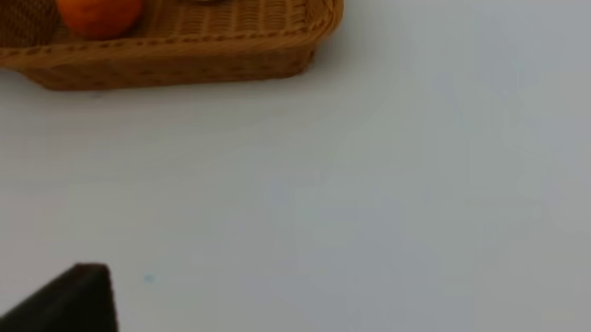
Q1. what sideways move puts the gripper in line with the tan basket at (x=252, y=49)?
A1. Left 6.8 cm.

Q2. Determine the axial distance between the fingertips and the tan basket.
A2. 36.6 cm.

